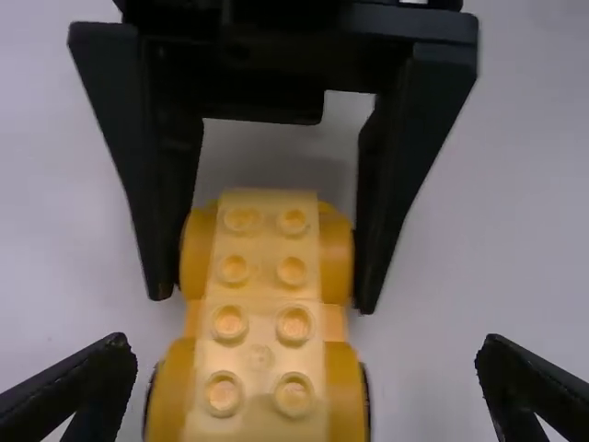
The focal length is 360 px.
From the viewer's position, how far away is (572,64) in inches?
9.37

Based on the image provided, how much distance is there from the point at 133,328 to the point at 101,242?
4.1cm

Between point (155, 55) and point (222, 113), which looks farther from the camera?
point (222, 113)

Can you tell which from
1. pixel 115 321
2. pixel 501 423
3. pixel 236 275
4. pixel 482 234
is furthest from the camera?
pixel 482 234

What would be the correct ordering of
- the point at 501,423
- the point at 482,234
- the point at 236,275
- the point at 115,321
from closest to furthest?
1. the point at 501,423
2. the point at 236,275
3. the point at 115,321
4. the point at 482,234

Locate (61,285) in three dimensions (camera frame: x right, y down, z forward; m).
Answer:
(-0.093, 0.024, 0.137)

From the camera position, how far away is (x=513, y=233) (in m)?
0.164

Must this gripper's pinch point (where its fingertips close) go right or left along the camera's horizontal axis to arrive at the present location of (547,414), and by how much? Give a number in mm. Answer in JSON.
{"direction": "right", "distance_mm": 47}

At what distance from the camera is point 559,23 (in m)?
0.265

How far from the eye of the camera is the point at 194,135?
13.4cm

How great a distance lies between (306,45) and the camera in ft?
0.321

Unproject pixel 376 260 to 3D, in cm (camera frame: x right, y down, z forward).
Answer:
(2.2, 1.1, 10.8)

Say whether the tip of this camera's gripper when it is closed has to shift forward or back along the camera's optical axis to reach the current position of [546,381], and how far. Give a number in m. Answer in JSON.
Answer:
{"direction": "back", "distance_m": 0.026}

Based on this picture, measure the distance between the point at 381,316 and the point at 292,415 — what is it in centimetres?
6.4

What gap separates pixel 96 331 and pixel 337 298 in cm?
8.8

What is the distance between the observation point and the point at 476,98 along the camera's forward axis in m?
0.213

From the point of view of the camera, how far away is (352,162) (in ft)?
0.592

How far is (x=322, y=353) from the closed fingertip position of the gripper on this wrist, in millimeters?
5

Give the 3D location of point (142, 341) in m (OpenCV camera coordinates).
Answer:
(-0.058, 0.042, 0.129)

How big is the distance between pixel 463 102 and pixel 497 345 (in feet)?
0.204

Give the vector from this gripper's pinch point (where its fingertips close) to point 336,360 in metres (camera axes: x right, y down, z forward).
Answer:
(0.009, 0.003, 0.005)

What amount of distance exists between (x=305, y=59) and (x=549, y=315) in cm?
13.6

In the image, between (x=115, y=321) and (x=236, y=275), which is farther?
(x=115, y=321)

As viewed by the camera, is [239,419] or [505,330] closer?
[239,419]

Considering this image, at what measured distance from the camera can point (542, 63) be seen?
0.237m

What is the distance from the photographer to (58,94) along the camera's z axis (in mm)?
193

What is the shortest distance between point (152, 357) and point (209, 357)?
0.154 feet
